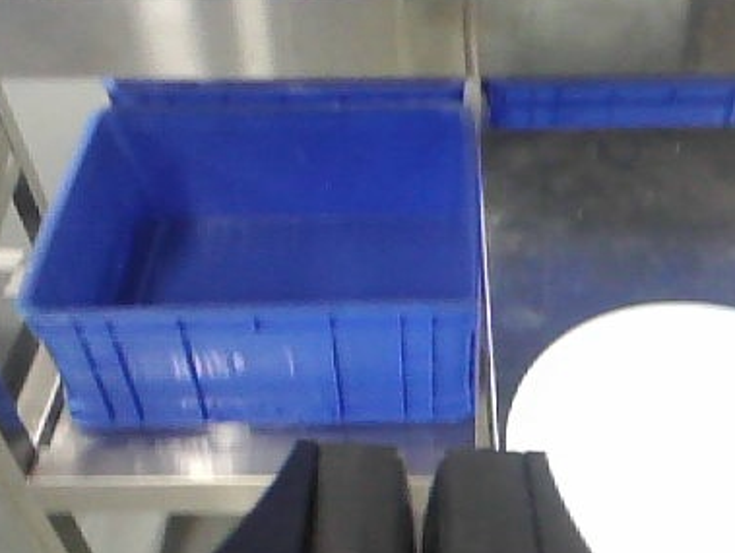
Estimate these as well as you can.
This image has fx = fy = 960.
Has the surface at x=351, y=480 got more than 20 cm of space between it and the camera? Return a boolean. -> False
What's the depth of the surface at x=286, y=171 in this frame? Measure in cm. -> 114.5 cm
I want to know how far the surface at x=286, y=171 is from the surface at x=361, y=433. Measure in cm. -> 35.0 cm
Find which of the surface at x=97, y=526 and the surface at x=361, y=433 lies farther from the camera. -> The surface at x=97, y=526
